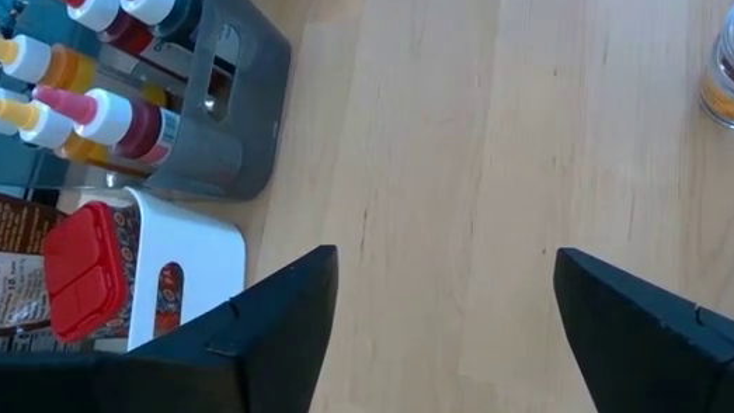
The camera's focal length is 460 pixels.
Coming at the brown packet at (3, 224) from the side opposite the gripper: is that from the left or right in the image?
Left.
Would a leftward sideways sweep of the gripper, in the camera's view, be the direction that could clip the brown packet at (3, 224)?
Yes.
